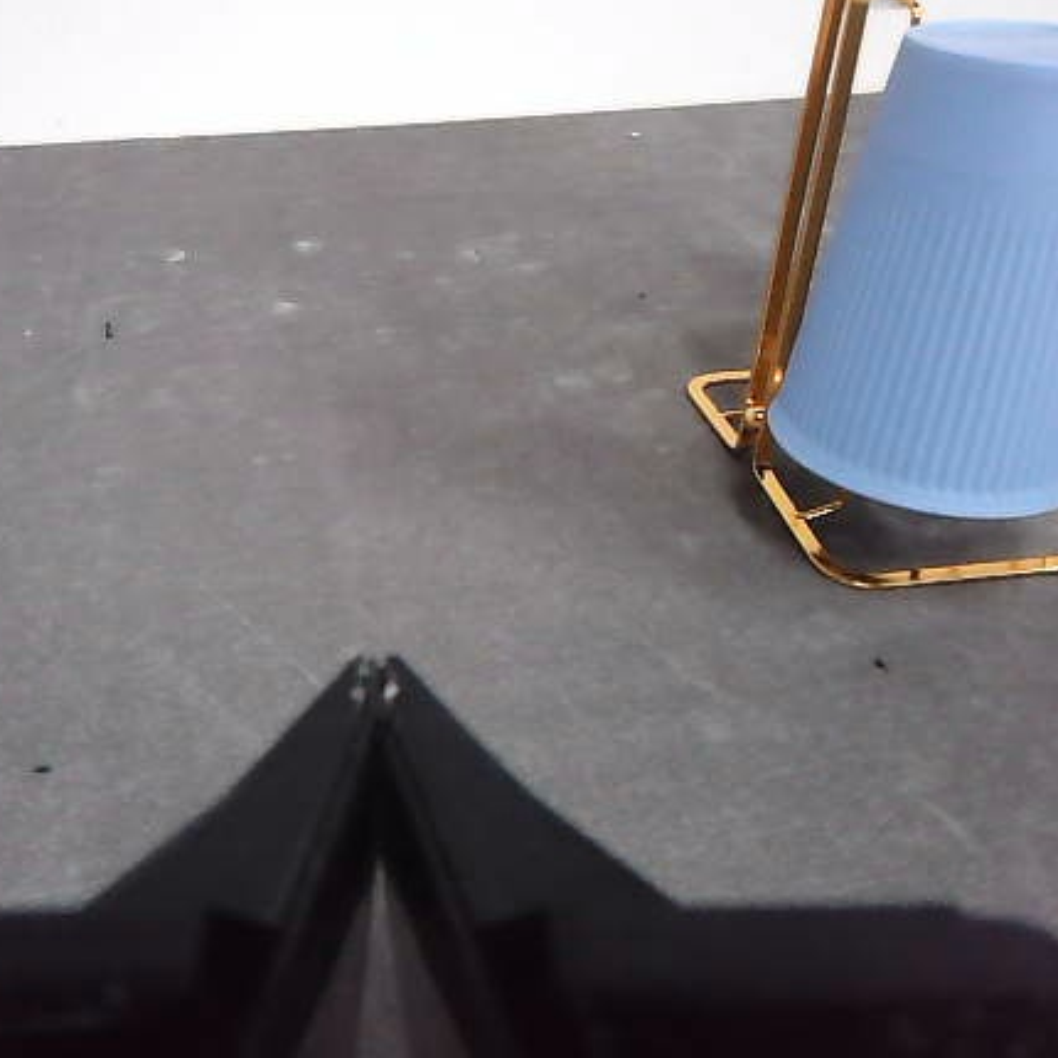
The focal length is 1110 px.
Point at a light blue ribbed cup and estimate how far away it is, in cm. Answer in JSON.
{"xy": [943, 387], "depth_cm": 27.1}
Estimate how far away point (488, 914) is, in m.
0.08
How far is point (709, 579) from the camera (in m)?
0.33
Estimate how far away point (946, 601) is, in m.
0.32
